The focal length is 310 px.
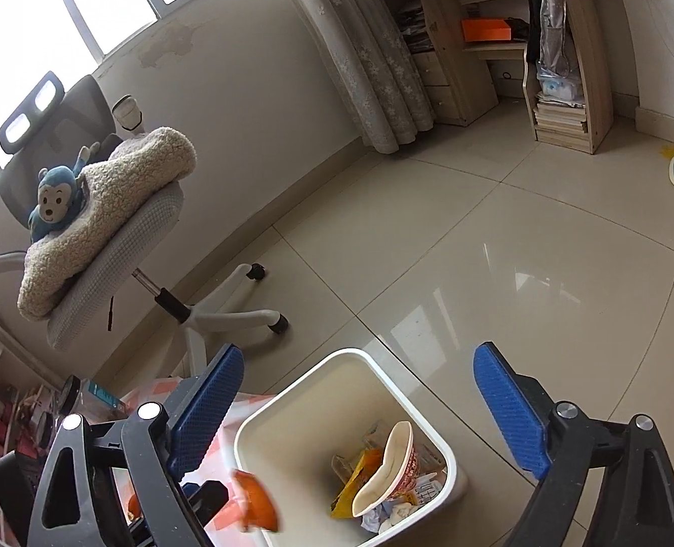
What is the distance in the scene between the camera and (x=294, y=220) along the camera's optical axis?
1.282 meters

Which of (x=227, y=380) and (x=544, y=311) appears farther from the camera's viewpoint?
(x=544, y=311)

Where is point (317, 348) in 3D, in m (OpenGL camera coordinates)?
(-0.049, -0.187, -0.756)

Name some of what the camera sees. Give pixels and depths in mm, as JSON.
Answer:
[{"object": "office chair", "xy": [109, 258], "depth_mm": 471}]

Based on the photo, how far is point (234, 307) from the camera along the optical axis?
3.435 feet

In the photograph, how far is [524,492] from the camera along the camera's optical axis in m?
0.330

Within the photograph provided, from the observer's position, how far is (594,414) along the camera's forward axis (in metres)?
0.342

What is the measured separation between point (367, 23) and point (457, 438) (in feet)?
4.215

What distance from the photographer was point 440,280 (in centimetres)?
71.0

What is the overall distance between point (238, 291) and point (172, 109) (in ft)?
2.540

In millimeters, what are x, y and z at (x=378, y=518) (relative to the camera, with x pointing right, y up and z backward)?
(53, -361, -347)

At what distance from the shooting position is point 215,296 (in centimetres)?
93.9

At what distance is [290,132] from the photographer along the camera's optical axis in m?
1.229

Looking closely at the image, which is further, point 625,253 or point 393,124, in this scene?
point 393,124

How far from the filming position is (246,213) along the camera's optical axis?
1306 millimetres

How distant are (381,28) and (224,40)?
24.56 inches

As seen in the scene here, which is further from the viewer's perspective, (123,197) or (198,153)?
(198,153)

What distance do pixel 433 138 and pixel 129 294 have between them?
1516mm
